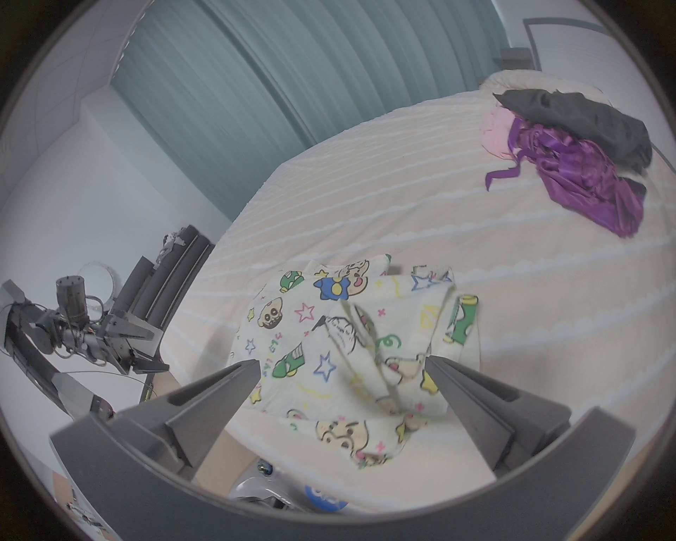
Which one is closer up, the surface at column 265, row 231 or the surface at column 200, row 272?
The surface at column 265, row 231.

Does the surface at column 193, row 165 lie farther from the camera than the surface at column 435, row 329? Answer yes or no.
Yes.

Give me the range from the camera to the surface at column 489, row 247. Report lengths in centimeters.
18.0 cm.

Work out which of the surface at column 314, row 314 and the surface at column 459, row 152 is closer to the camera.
The surface at column 314, row 314.

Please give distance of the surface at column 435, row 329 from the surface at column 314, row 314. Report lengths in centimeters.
12.4 cm.

